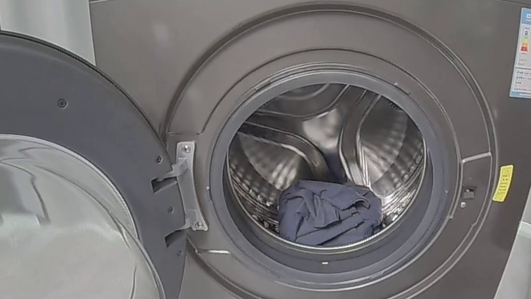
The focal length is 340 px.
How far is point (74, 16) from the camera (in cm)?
83.6
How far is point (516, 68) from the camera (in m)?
0.376
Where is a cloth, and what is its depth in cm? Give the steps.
Location: (314, 211)
Edge pixels: (278, 213), (381, 213)
Span in the image = 381 - 278 = 103 px
Actual span ≈ 21.1 cm
Depth = focal length · actual span / span in the image = 340 · 21.1 / 103 = 69.7 cm
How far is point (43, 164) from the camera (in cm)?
25.4
